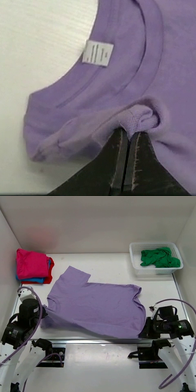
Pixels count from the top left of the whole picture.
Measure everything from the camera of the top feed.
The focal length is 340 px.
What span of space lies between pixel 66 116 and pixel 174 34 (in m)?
0.155

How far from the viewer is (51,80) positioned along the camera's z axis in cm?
37.3

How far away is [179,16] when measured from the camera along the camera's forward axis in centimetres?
39.0

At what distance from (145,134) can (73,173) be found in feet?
0.780

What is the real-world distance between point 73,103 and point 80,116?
0.017 m

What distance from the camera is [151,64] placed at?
14.67 inches

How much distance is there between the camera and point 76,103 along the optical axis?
35.9cm

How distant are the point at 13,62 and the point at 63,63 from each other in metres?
0.052

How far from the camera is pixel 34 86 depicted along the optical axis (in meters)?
0.372

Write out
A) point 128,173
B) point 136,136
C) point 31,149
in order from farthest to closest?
point 31,149, point 136,136, point 128,173

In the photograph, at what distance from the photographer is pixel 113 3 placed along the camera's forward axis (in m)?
0.388

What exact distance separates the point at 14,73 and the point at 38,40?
0.044m

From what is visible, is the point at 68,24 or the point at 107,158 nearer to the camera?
the point at 107,158

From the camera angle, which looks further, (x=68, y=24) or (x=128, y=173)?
(x=68, y=24)

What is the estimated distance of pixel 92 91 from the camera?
0.362 metres

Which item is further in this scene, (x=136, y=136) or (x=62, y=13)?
(x=62, y=13)

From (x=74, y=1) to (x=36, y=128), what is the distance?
0.146 meters

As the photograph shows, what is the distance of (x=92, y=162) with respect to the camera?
0.105 m

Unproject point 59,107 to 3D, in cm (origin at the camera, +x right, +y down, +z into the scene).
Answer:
(-3.8, 1.0, 36.2)

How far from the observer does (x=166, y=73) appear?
374mm

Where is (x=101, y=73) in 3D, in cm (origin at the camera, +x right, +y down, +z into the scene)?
(0.5, -2.6, 37.0)

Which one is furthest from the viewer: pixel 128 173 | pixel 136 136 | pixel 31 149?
pixel 31 149

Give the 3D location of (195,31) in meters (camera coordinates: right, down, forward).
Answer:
(0.115, -0.078, 0.388)
